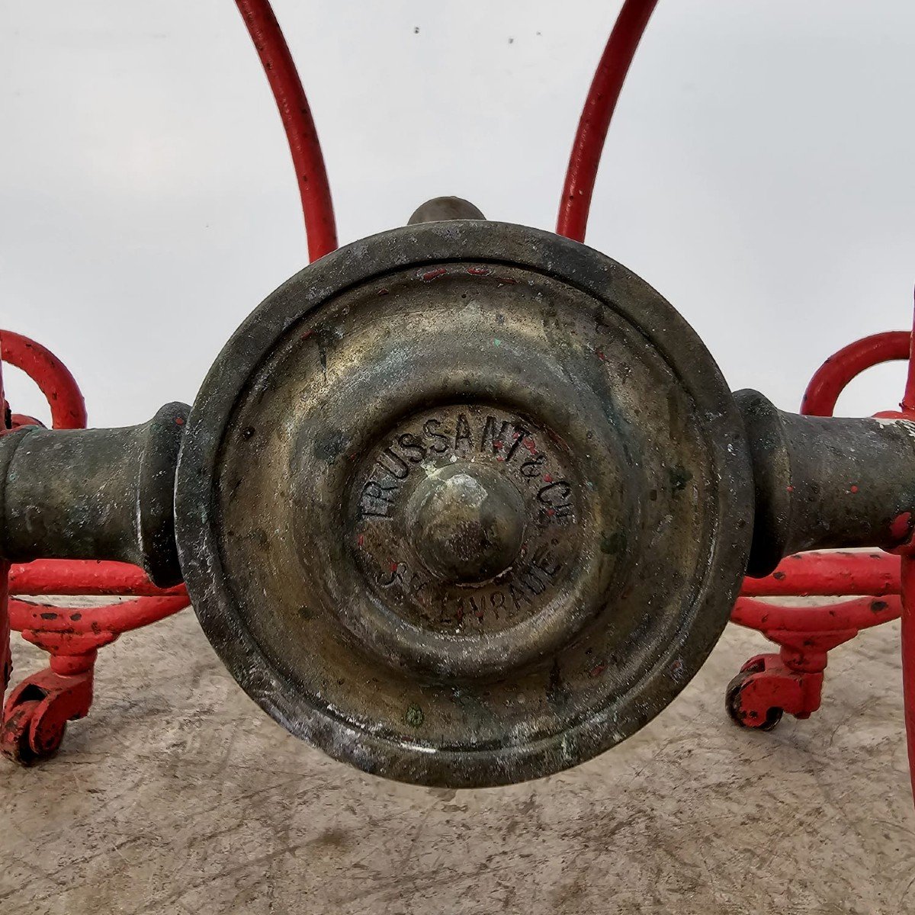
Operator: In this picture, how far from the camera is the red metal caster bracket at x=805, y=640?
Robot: About 53.1 cm.
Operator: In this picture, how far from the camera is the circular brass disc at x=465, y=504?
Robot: About 31.4 cm.
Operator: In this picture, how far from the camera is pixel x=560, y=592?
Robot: About 33.2 cm.
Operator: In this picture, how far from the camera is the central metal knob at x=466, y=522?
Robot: About 31.2 cm.
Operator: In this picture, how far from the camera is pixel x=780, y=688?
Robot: About 54.8 cm.
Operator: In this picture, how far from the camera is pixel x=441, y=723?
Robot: About 33.9 cm.
